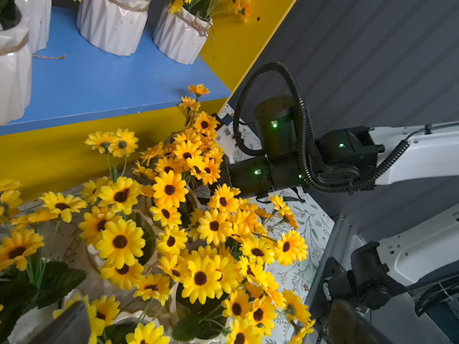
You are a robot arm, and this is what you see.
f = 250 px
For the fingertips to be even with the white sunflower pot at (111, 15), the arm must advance 33 centimeters.
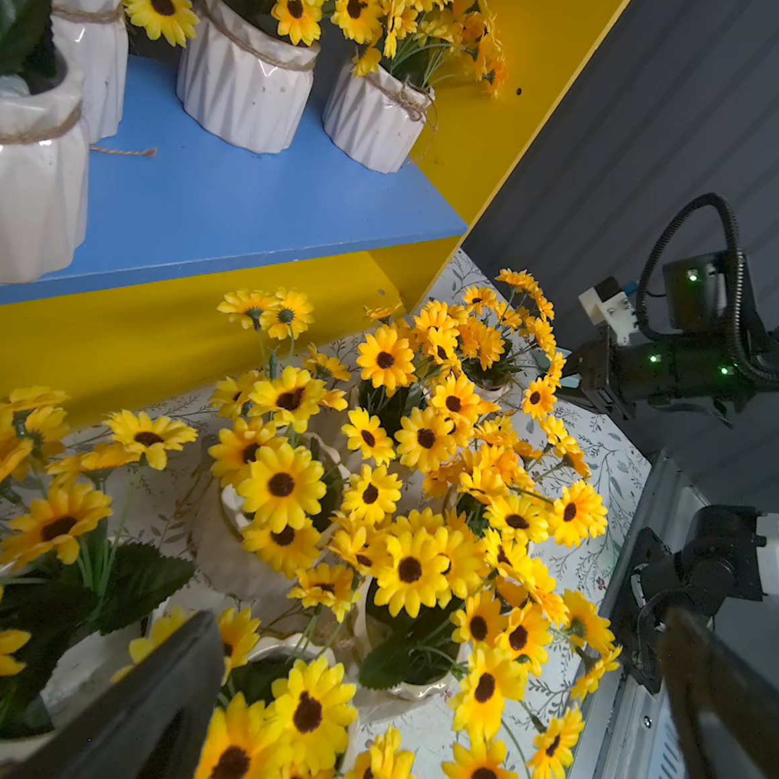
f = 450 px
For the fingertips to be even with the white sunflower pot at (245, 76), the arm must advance 32 centimeters.
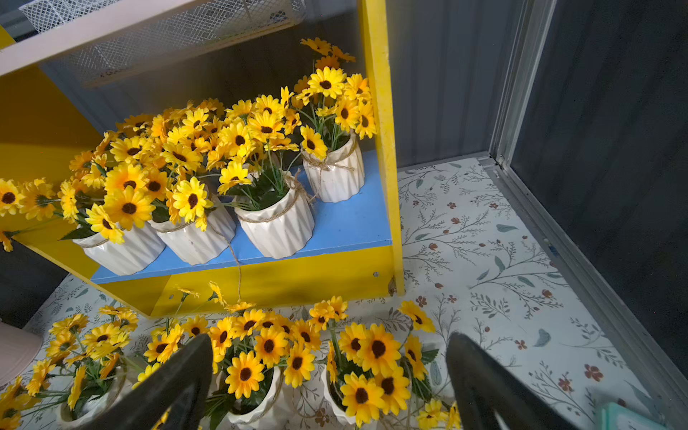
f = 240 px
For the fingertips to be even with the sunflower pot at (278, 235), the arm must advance 20 centimeters.
